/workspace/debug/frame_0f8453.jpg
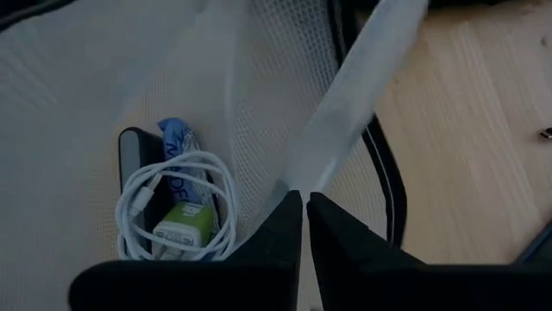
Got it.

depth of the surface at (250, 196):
246 mm
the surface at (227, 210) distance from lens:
237 mm
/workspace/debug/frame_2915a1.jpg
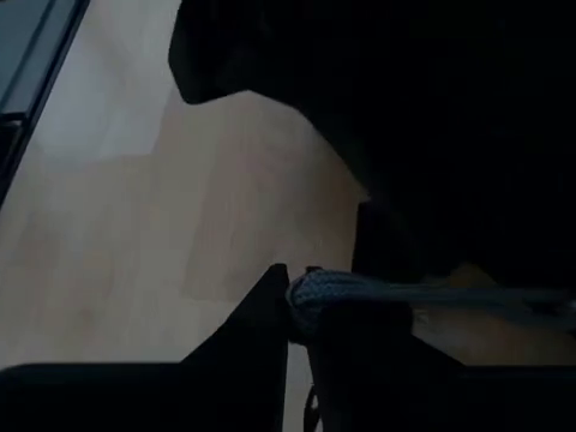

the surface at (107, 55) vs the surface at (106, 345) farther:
the surface at (107, 55)
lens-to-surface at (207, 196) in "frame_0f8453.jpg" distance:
236 mm
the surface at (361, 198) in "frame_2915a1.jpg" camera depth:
163 mm
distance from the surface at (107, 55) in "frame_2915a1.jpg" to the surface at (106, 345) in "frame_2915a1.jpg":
204 mm
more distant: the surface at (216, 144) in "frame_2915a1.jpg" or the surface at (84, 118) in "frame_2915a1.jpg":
the surface at (84, 118) in "frame_2915a1.jpg"
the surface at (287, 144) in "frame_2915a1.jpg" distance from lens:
186 mm
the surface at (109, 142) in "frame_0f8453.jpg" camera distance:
257 mm
